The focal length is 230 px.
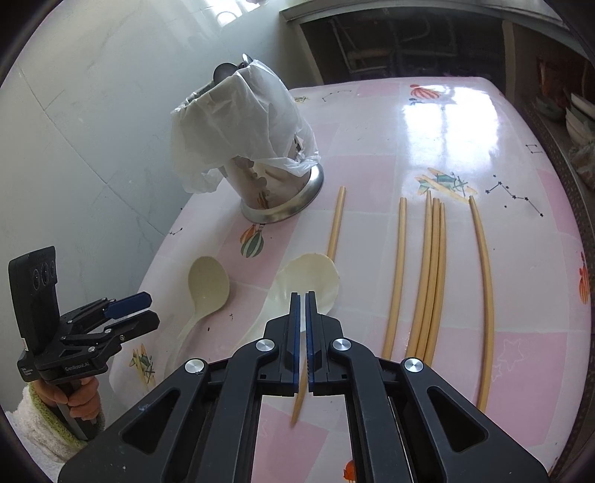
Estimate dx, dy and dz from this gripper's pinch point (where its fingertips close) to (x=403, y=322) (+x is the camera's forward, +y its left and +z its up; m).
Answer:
(0.028, -0.075, -0.023)

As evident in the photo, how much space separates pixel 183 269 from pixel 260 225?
129 millimetres

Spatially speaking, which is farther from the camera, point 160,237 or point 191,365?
point 160,237

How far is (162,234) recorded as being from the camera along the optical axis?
0.573 meters

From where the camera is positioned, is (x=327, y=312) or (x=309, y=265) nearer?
(x=327, y=312)

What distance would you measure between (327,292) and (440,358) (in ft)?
0.349

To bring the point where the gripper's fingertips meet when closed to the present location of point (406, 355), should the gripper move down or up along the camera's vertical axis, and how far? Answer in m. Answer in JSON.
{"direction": "down", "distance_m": 0.044}

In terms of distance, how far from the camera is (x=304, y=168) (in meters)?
0.226

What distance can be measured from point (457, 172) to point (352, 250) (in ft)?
0.512

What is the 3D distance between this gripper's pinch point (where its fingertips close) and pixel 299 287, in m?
0.072

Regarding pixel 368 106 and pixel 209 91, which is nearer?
pixel 209 91

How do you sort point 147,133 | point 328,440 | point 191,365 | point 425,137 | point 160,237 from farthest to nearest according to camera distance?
point 160,237 → point 147,133 → point 425,137 → point 328,440 → point 191,365

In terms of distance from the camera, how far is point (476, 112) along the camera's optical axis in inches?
9.76

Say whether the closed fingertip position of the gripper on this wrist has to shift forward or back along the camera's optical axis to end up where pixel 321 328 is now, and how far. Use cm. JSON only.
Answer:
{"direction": "back", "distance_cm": 3.9}

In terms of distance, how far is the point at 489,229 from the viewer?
0.531 feet

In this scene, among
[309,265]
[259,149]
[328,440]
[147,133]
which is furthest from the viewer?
[147,133]

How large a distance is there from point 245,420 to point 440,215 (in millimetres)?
218

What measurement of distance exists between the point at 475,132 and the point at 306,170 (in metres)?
0.255

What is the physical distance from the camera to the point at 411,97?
1.067ft

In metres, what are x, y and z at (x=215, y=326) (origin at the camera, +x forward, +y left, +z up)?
(0.218, 0.093, -0.085)

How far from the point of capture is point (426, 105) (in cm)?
29.9

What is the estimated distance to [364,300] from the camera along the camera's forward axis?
0.590ft

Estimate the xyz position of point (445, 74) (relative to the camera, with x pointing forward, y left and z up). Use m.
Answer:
(0.755, -0.730, 0.878)

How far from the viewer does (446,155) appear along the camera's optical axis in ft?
0.743

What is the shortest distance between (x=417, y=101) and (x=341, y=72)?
4.037ft

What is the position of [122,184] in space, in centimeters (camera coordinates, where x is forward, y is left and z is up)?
(43.4, 46.5, 15.4)

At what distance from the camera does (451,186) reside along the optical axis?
0.203 m
